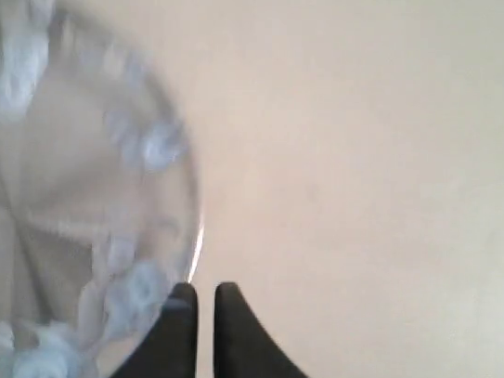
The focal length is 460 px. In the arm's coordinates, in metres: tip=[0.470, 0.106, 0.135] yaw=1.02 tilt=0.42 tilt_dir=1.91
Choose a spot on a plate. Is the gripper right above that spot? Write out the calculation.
Plate: at (35, 223)
Spot straight below the gripper: (135, 239)
Gap right in the picture ≈ -0.053 m
Gap up in the picture ≈ 0.011 m
Picture right, in the arm's axes = (cos(yaw), sin(yaw)) = (cos(1.02), sin(1.02)) = (0.523, 0.852)
Picture up, in the arm's axes = (-sin(yaw), cos(yaw)) = (-0.852, 0.523)
Move = gap right · picture right + gap up · picture up = -0.053 · (0.523, 0.852) + 0.011 · (-0.852, 0.523) = (-0.037, -0.039) m
Target = tip + move = (0.470, 0.106) + (-0.037, -0.039) = (0.433, 0.067) m
Length of the move = √((-0.037)² + (-0.039)²) = 0.054 m
Lined up (within 0.02 m)? 0.054 ≥ 0.02, so no
